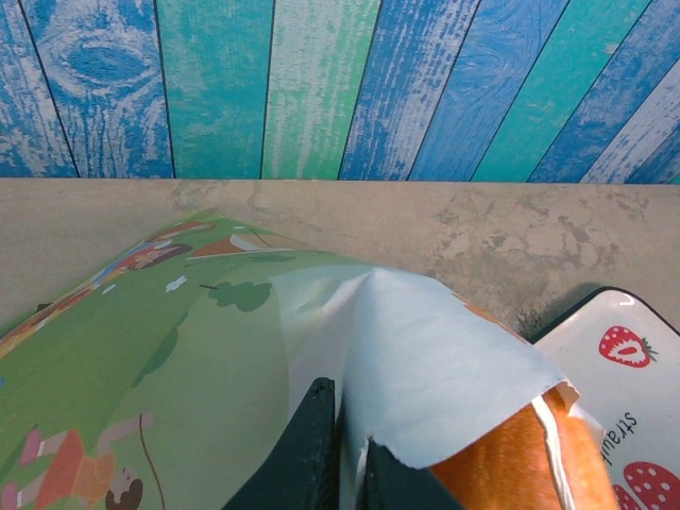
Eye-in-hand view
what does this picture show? a dark gripper at a big, colorful illustrated sheet that's curling over to show its white side, with something fuzzy and orange under it and a strawberry-print item nearby.
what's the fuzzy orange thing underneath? a curled sheet, white on that side
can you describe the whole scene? a large sheet with a green cartoon scene lies on a beige, stone-look surface, and part of it is curled up by a dark gripper to show white. something orange and fuzzy peeks out below the curl, and a white item with red strawberries and a dark rim sits to the right. behind it all are weathered-looking planks in blue, teal, green and white.
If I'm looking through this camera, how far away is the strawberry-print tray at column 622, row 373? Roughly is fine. 40 centimeters
